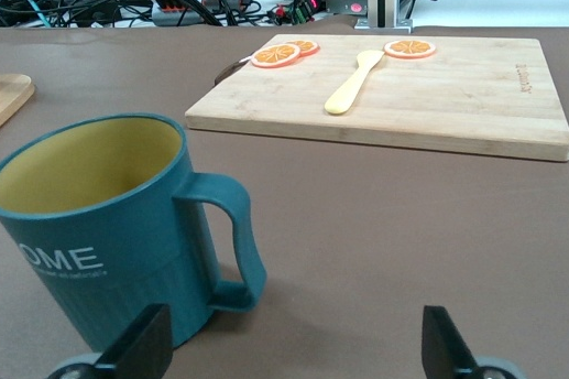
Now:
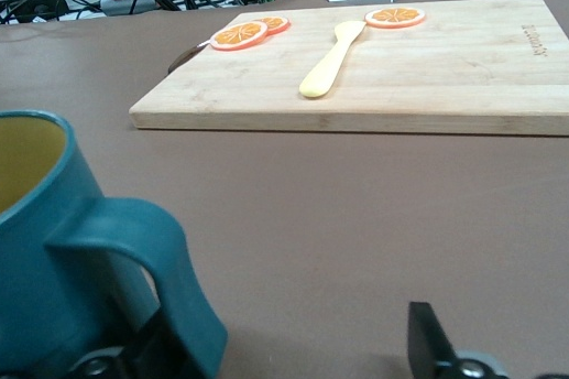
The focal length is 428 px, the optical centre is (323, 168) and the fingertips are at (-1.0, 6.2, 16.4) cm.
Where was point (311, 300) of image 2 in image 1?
[324, 264]
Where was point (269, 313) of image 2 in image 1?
[293, 270]
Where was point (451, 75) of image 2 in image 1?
[449, 103]
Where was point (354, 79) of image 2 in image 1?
[370, 101]
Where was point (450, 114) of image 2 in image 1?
[444, 135]
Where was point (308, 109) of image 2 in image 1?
[331, 123]
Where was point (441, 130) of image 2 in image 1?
[436, 148]
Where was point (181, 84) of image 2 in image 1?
[226, 94]
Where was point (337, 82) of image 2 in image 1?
[356, 102]
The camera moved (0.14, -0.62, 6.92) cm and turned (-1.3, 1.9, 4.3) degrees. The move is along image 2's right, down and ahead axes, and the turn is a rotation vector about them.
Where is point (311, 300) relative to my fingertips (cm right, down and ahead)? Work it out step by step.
Same point in image 1: (324, 264)
Lens distortion: small
With the camera's turn undone = (324, 264) rotated by (1.3, -1.9, -4.3) degrees = (317, 254)
Shift in y = 254 - 300 = -46 px
Pixels from centre = 254 - 168 = 86 px
Depth = (focal length * move down - pixels from centre * move ahead) / shift = (428 * (-0.62) - 86 * 6.92) / (-46) = (-265.36 - 595.12) / (-46) = -860.48 / (-46) = 18.7 cm
Right of the camera = (x - centre x) * depth / focal length = (311 - 323) * 18.7 / 428 = -0.5 cm
Down from the camera = (y - centre y) * depth / focal length = (300 - 168) * 18.7 / 428 = 5.8 cm
Offset = (right, down, depth) - fingertips = (-0.5, 5.8, 18.7) - (-1.0, 6.2, 16.4) = (0.5, -0.4, 2.3) cm
If I closed now, would that point be between the fingertips? no
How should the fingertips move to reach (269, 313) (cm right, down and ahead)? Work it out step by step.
Same point in image 1: (293, 270)
Lens distortion: small
With the camera's turn undone = (293, 270) rotated by (1.3, -1.9, -4.3) degrees = (286, 263)
Shift in y = 263 - 313 = -50 px
Pixels from centre = 263 - 168 = 95 px
Depth = (focal length * move down - pixels from centre * move ahead) / shift = (428 * (-0.62) - 95 * 6.92) / (-50) = (-265.36 - 657.4) / (-50) = -922.76 / (-50) = 18.5 cm
Right of the camera = (x - centre x) * depth / focal length = (269 - 323) * 18.5 / 428 = -2.3 cm
Down from the camera = (y - centre y) * depth / focal length = (313 - 168) * 18.5 / 428 = 6.3 cm
Offset = (right, down, depth) - fingertips = (-2.3, 6.3, 18.5) - (-1.0, 6.2, 16.4) = (-1.3, 0.1, 2.1) cm
If I closed now, would that point be between the fingertips? no
